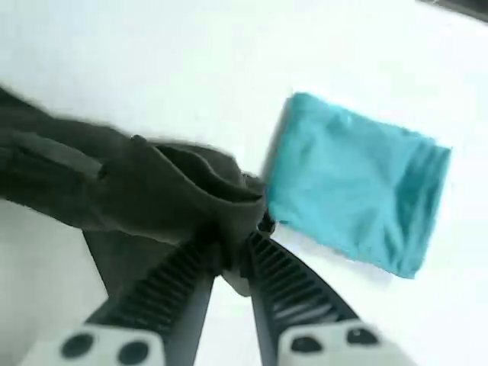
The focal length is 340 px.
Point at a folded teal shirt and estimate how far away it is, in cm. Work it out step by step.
Location: (354, 183)
Edge pixels: (269, 154), (435, 214)
Size in the image = √((435 - 269)² + (214 - 154)²) = 177 px
True size ≈ 16.5 cm
Depth = focal length · true size / size in the image = 340 · 16.5 / 177 = 31.7 cm
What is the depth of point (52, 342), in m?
0.07
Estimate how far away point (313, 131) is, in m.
0.33
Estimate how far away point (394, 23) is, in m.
0.40
